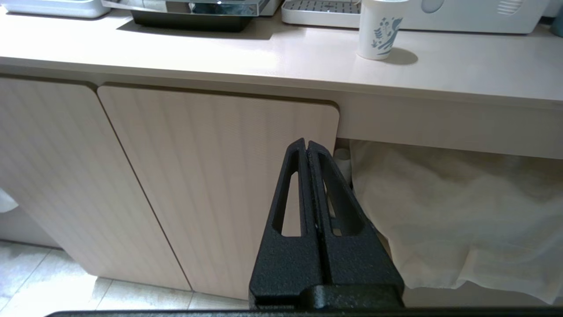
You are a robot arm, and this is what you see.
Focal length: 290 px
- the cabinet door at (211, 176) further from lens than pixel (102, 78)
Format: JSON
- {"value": true}
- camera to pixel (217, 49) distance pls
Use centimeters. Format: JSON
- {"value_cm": 48.9}
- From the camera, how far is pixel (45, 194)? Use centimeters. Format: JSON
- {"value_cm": 72.5}
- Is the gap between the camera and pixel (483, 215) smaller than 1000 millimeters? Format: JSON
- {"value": true}
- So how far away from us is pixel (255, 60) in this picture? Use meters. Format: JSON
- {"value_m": 0.458}
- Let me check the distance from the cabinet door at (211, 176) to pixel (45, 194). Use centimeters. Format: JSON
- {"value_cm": 48.7}
